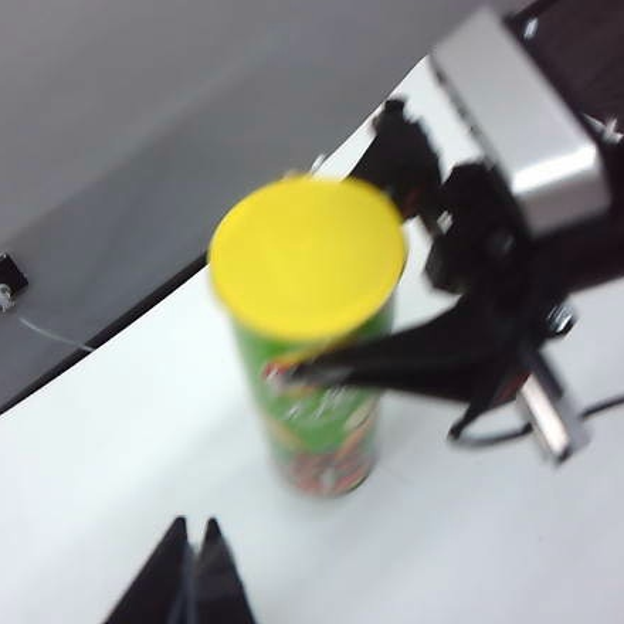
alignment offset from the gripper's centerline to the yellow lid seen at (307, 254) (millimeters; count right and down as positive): 27, 25
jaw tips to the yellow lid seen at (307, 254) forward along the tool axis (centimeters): 15
